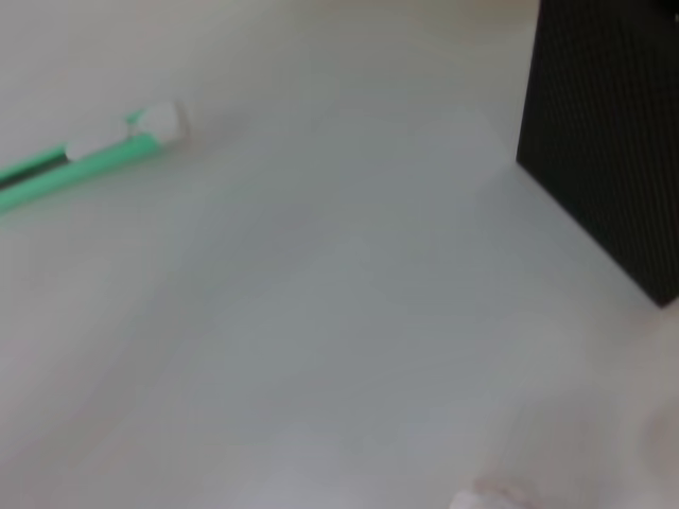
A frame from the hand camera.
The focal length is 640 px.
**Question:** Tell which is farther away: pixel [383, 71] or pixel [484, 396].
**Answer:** pixel [383, 71]

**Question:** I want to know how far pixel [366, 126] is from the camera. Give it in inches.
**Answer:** 9.8 inches

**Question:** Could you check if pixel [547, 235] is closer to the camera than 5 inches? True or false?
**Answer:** false

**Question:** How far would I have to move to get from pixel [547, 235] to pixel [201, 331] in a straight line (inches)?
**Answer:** 5.1 inches

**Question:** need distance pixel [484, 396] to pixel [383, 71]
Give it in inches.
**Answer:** 5.1 inches

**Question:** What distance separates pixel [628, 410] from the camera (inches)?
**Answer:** 8.0 inches

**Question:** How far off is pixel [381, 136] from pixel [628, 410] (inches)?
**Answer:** 5.0 inches

